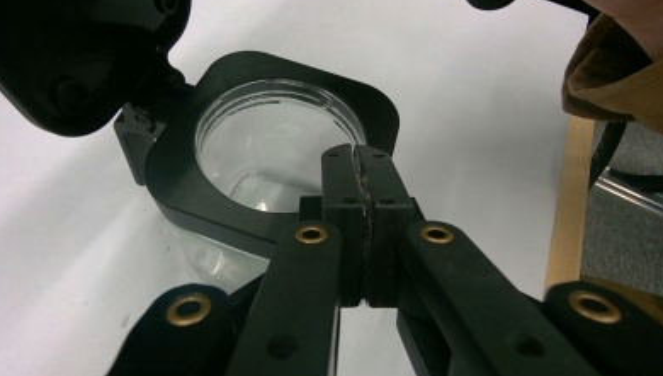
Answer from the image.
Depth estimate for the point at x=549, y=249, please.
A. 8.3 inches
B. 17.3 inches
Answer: A
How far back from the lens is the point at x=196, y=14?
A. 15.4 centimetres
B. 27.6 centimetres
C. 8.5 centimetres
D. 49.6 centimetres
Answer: B
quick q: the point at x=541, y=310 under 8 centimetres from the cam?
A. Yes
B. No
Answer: A
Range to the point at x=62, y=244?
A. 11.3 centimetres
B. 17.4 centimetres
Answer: B
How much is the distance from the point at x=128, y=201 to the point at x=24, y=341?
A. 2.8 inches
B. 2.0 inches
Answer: A
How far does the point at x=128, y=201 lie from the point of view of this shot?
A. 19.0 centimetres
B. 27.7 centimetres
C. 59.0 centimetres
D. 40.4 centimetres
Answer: A
